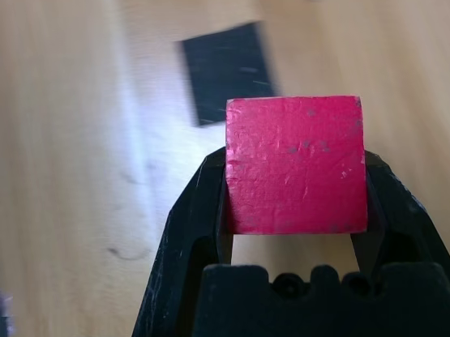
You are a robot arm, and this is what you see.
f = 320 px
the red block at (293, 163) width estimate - 4.0 cm
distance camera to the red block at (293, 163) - 9.2 cm
